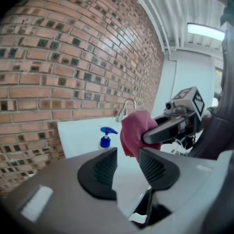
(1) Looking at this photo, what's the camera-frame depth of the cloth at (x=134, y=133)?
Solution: From where the picture was taken, the cloth at (x=134, y=133) is about 13.4 centimetres away.
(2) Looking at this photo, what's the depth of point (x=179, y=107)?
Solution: From where the picture was taken, point (x=179, y=107) is about 12.8 centimetres away.
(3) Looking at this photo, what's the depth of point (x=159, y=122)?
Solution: From where the picture was taken, point (x=159, y=122) is about 17.0 centimetres away.
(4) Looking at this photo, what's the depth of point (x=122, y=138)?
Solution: From where the picture was taken, point (x=122, y=138) is about 16.2 centimetres away.
